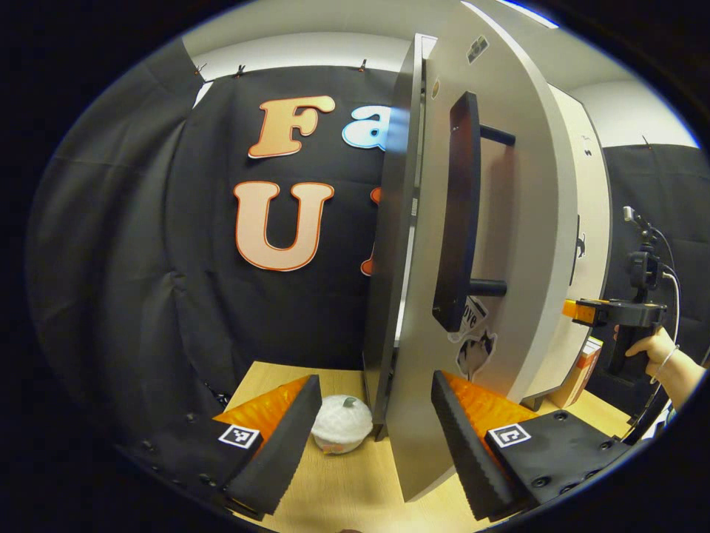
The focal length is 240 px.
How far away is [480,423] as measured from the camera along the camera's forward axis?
0.227 feet

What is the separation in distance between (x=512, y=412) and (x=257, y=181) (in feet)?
2.615

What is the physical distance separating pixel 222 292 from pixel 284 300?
23.4 centimetres

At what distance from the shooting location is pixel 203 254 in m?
0.696

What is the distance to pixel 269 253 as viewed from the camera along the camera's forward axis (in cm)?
70.7

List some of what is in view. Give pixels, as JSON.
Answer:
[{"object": "wooden table", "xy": [347, 488]}, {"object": "small box", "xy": [583, 370]}]

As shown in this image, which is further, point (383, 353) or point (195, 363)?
point (195, 363)

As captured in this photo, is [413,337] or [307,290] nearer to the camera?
[413,337]

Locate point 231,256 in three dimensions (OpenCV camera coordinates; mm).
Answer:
(-410, -38, 706)

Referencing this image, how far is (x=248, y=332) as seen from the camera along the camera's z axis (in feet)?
2.501

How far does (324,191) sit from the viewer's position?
68.7 cm

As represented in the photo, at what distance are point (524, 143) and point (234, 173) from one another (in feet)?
2.604

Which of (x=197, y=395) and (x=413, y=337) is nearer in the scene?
(x=413, y=337)

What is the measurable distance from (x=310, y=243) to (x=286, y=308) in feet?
0.829

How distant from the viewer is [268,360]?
2.607ft

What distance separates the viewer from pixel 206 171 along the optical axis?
0.637 meters

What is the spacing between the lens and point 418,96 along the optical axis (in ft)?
0.914

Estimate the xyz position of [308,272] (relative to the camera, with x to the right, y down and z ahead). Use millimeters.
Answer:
(-145, 22, 731)
